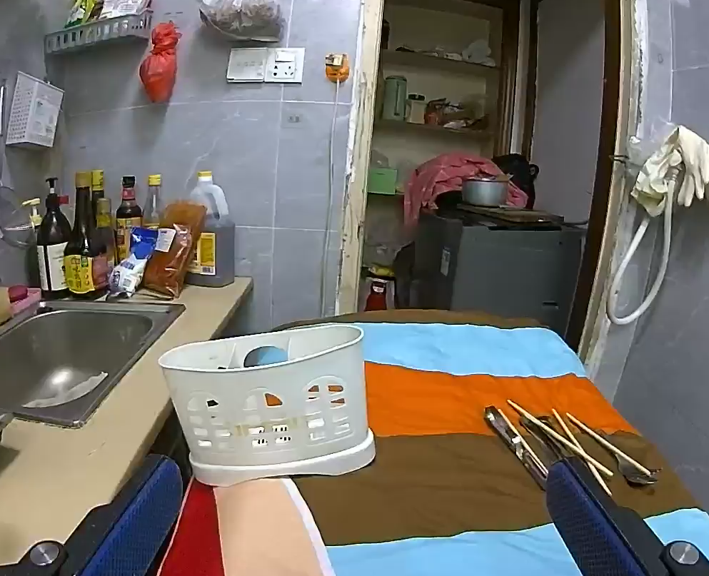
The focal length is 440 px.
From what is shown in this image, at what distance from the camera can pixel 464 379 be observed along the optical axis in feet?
1.958

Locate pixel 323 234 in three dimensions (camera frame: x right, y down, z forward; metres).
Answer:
(-0.071, -0.124, 1.013)

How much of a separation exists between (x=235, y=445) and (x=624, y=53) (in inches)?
51.14

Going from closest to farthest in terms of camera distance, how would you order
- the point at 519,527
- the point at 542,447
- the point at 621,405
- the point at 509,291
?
the point at 519,527 < the point at 542,447 < the point at 621,405 < the point at 509,291

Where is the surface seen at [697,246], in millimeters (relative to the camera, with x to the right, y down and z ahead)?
(834, -128, 835)

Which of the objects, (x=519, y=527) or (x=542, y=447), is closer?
(x=519, y=527)

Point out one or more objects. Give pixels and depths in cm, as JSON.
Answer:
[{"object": "utensils", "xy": [568, 442], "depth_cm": 44.2}, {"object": "steel sink", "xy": [65, 356], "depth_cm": 75.5}, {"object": "white plastic utensil caddy", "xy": [268, 402], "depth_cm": 35.8}]

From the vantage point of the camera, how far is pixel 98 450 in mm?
374

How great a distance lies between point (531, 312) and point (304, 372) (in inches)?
51.86

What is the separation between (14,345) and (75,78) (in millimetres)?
682

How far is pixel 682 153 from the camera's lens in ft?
2.545

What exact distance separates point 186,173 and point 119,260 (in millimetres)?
254

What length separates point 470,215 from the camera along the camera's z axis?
5.148ft

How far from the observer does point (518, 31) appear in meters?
1.933

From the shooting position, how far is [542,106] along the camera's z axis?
5.963 ft

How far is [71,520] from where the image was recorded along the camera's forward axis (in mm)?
277

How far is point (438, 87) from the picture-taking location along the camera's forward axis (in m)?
2.176

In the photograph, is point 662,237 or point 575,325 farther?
point 575,325
